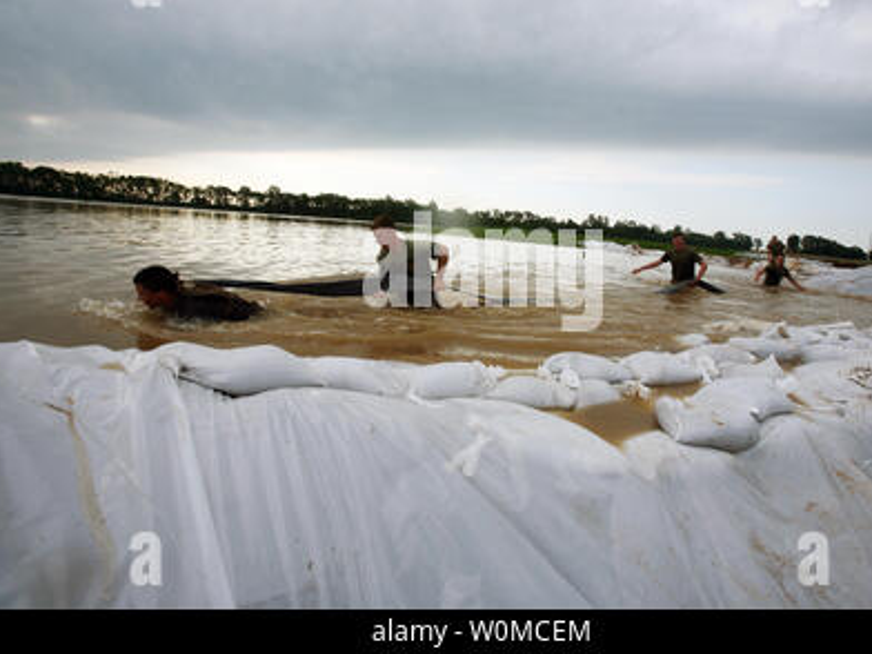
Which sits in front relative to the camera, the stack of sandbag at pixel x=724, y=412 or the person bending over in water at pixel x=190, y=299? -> The stack of sandbag
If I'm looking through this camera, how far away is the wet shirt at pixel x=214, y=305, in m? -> About 3.25 m
